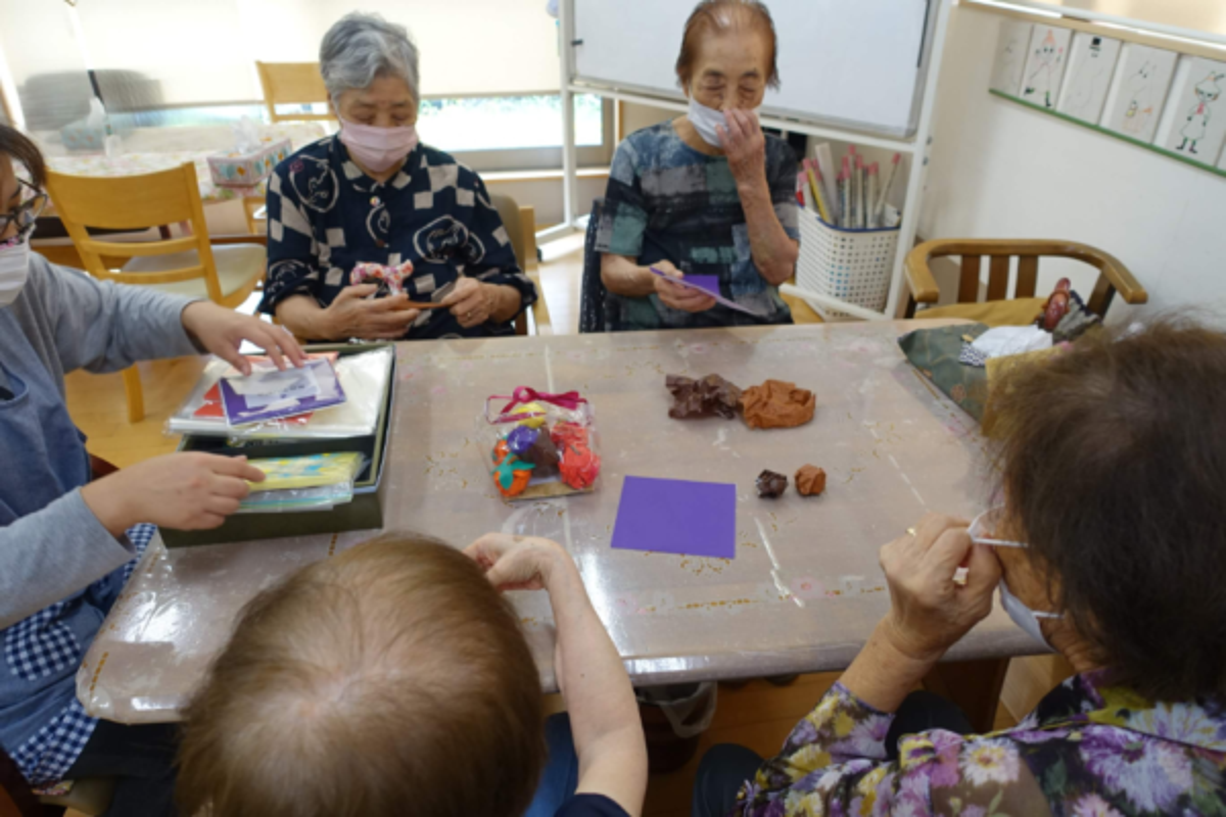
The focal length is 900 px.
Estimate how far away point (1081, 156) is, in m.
1.843
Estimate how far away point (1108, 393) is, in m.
0.700
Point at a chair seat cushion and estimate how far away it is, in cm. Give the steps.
Pixel: (227, 268)
Edges: (123, 270), (264, 264)
Apparent span = √((264 - 123)² + (270 - 264)²) = 141 px
Actual span ≈ 37.5 cm
Depth = focal length · actual span / apparent span = 900 · 37.5 / 141 = 239.4 cm
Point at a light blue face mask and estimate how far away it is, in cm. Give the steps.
Pixel: (1006, 595)
Edges: (979, 515), (1049, 648)
Apparent span = √((1049 - 979)² + (648 - 515)²) = 150 px
Actual span ≈ 14.2 cm
Depth = focal length · actual span / apparent span = 900 · 14.2 / 150 = 85.2 cm
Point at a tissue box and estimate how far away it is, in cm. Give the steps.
Pixel: (248, 164)
Edges: (209, 174), (293, 150)
Apparent span = √((293 - 209)² + (174 - 150)²) = 87 px
Actual span ≈ 21.6 cm
Depth = focal length · actual span / apparent span = 900 · 21.6 / 87 = 223.4 cm
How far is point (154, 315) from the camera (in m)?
1.193
